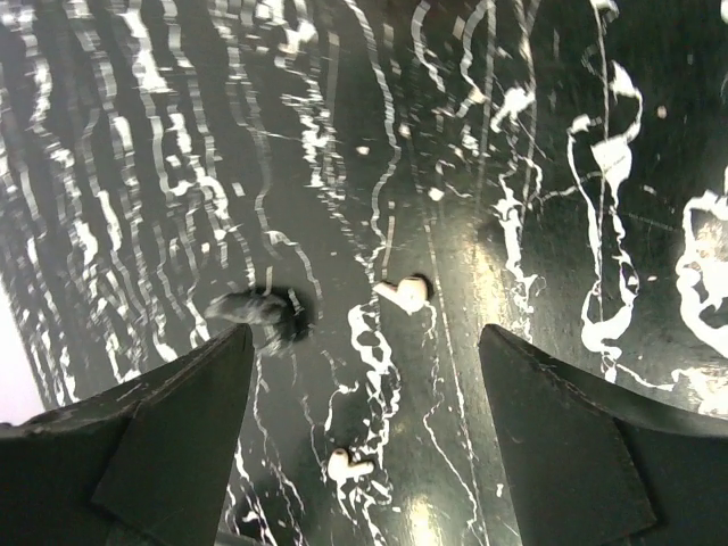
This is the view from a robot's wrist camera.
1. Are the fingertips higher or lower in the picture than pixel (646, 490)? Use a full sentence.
In the picture, the fingertips appear higher than pixel (646, 490).
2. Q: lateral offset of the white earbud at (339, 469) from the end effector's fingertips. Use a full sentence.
The lateral move that lines the hand up with the white earbud at (339, 469) is 17mm to the left.
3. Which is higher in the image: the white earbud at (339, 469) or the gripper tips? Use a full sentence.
The gripper tips are higher in the image.
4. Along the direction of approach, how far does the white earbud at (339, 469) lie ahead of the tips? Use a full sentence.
In the gripper's forward direction, the gap from the tips to the white earbud at (339, 469) measures 12mm.
